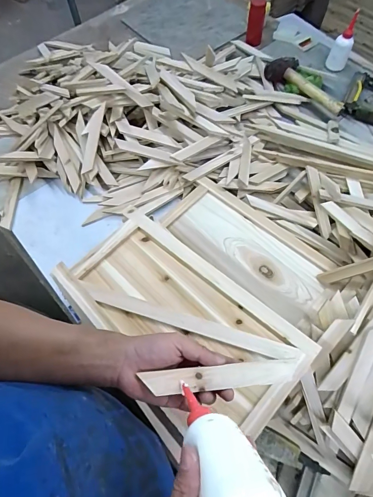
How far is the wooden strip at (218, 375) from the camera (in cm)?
38.8
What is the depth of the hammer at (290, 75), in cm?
98.3
